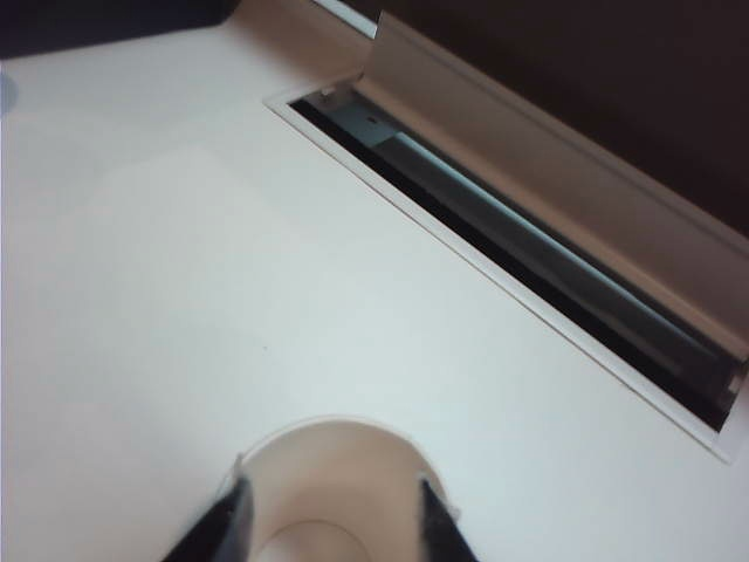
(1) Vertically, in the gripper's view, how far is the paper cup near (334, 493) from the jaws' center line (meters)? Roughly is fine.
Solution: Down: 0.10 m
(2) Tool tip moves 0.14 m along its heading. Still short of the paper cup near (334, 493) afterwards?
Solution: No
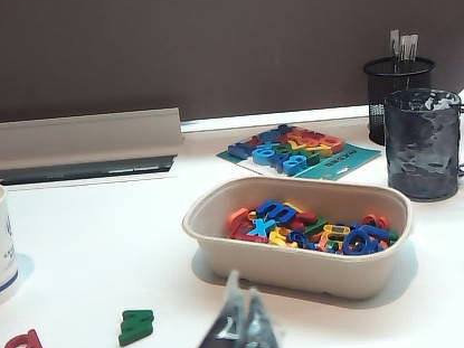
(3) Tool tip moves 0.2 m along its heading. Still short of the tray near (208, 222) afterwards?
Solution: Yes
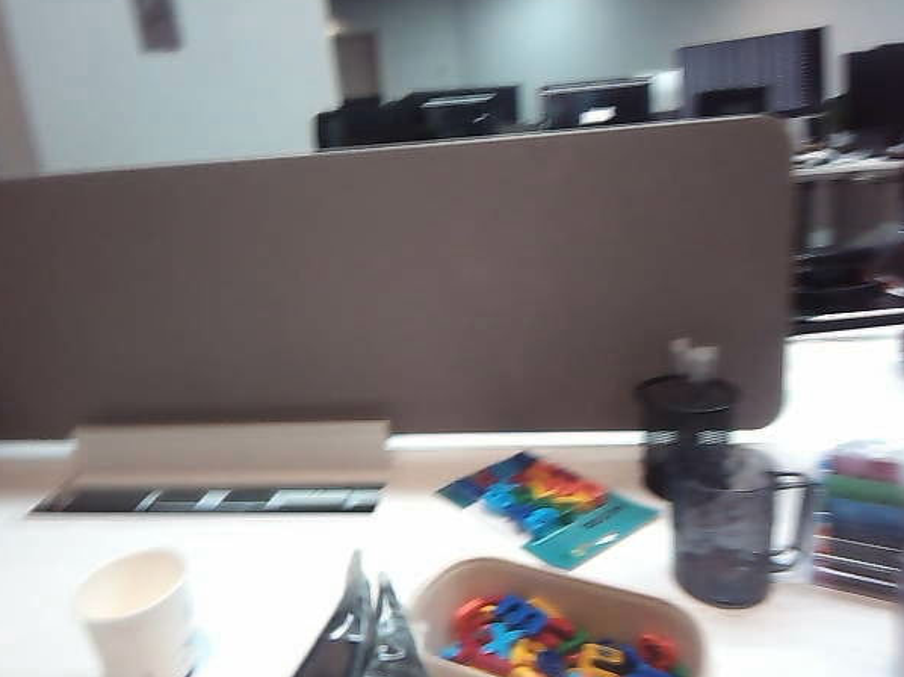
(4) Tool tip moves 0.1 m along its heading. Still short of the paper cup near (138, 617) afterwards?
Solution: Yes
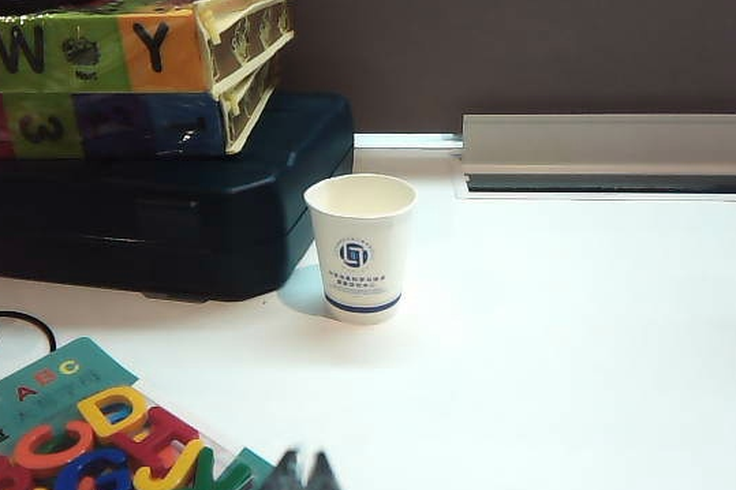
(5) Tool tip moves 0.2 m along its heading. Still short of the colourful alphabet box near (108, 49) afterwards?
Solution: Yes
